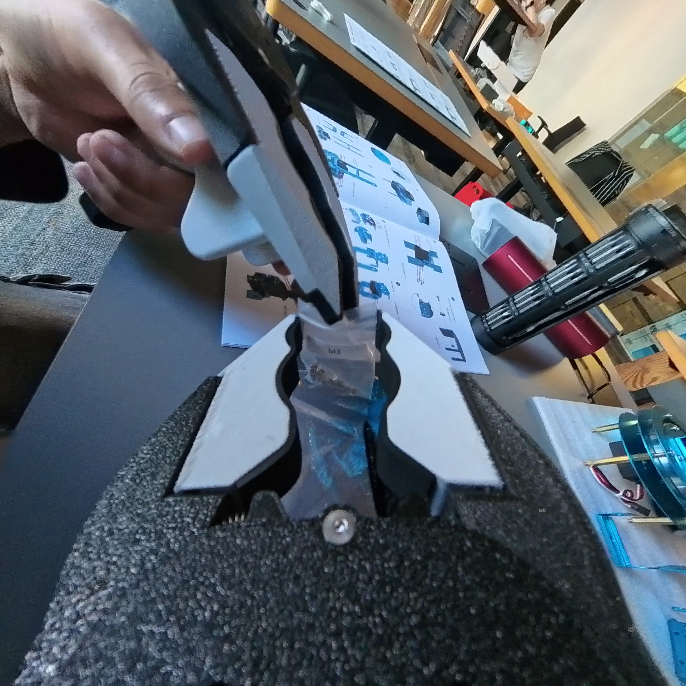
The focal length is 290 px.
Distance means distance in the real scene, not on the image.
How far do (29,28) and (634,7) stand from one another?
716.2 centimetres

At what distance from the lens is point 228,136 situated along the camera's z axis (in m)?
0.092

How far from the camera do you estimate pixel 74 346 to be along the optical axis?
0.499ft

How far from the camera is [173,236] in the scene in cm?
21.3

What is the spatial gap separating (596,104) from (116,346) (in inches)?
254.68

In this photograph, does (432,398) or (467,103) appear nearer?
(432,398)

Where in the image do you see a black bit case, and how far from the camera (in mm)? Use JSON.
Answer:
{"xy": [579, 282], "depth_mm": 270}

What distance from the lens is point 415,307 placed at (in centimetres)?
32.0

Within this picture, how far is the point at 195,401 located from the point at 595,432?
1.584ft

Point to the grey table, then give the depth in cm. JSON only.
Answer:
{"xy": [130, 352], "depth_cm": 16.3}

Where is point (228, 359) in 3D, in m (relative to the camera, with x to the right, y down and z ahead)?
(-0.075, 0.011, 0.190)

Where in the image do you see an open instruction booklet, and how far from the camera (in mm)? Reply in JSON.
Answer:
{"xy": [401, 241], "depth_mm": 359}

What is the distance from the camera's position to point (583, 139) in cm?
419.9

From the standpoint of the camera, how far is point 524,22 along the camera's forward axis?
2693 millimetres

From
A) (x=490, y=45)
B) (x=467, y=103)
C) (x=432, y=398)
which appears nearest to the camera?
(x=432, y=398)

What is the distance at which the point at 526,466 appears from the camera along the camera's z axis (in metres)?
0.066

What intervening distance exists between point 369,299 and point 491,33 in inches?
164.64

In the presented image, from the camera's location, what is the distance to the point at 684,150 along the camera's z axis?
10.649 ft

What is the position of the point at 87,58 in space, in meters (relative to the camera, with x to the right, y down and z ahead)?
(-0.097, -0.108, 0.109)

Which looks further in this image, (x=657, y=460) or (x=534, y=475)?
(x=657, y=460)

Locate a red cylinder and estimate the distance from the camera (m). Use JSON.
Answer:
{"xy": [513, 266], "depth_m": 0.424}
